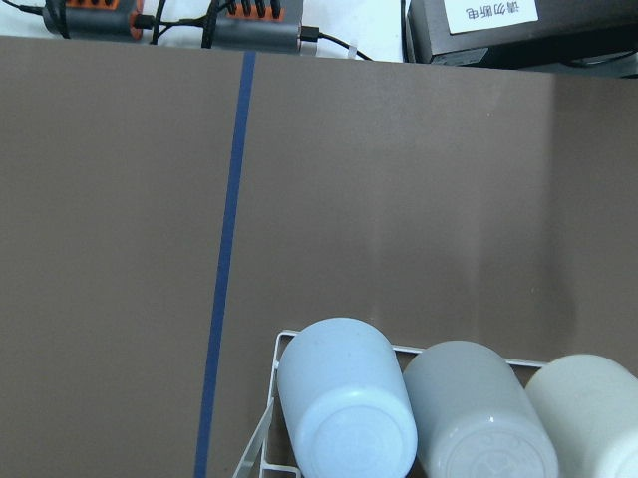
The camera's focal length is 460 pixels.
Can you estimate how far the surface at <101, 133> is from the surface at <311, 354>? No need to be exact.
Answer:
11 in.
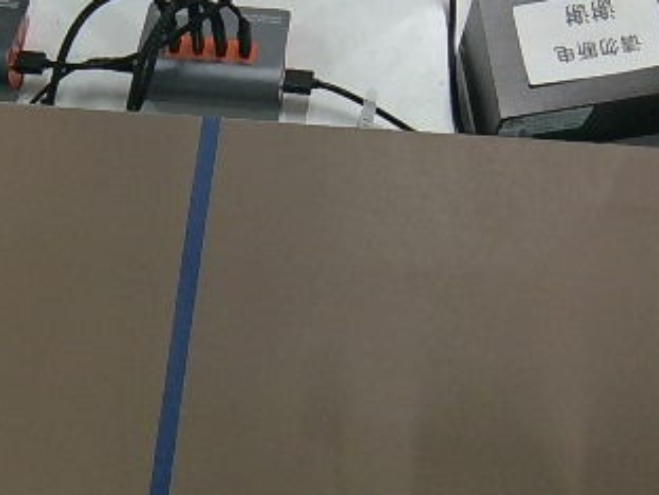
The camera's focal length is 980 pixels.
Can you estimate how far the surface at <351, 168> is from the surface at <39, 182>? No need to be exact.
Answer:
7 in.
